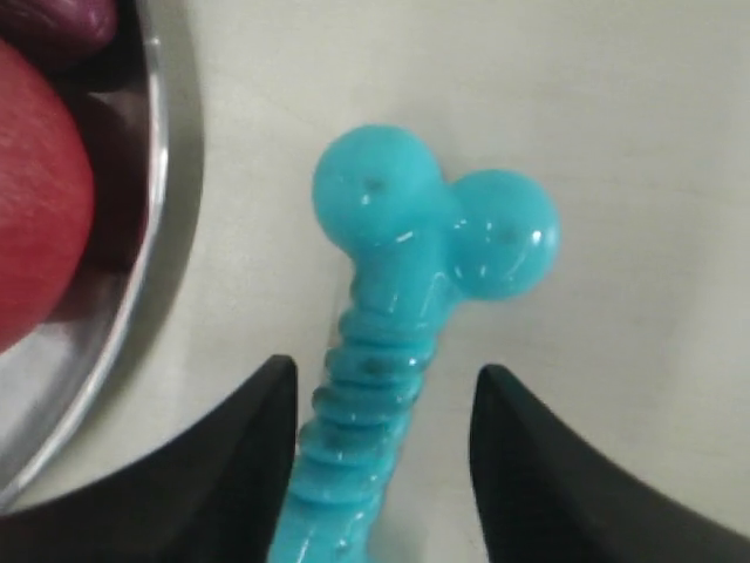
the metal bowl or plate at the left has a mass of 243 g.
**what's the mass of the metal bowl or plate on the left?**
its mass is 243 g.

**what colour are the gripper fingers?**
they're black.

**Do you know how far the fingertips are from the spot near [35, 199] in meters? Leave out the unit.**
0.077

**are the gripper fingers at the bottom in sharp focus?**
no, they look dark and blurry.

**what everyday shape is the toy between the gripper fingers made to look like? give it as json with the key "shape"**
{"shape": "bone"}

